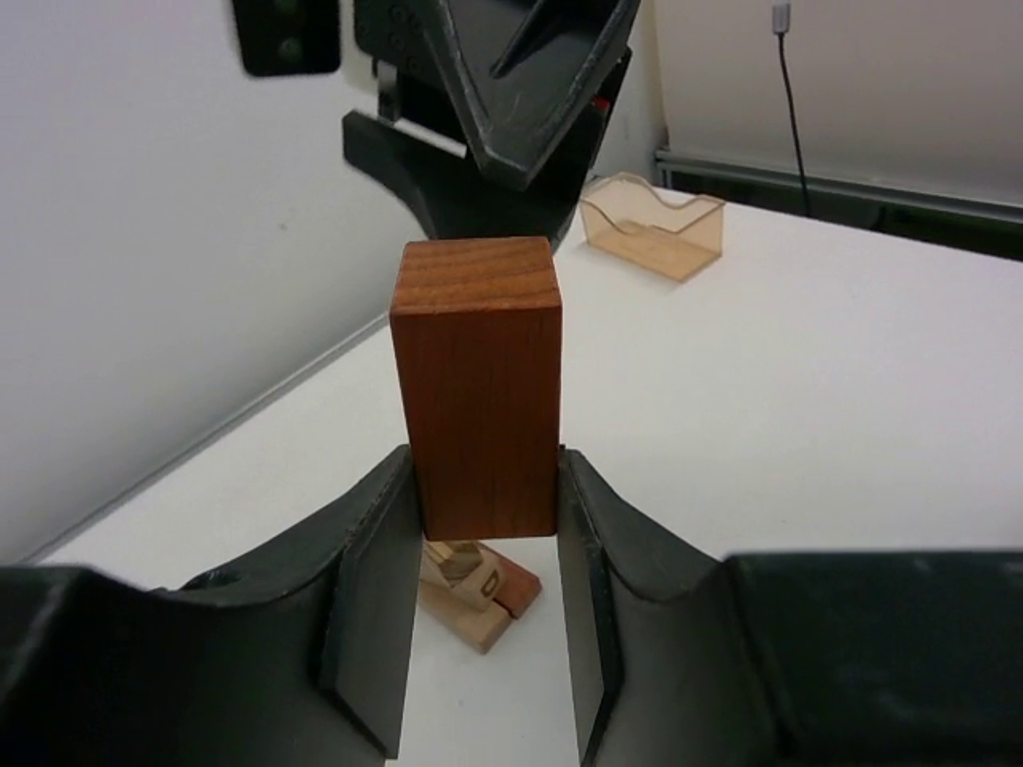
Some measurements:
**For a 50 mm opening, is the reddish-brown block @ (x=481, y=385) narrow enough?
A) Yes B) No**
A

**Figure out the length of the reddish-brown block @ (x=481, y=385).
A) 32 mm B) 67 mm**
B

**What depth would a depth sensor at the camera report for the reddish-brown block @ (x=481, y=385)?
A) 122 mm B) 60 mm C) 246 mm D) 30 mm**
A

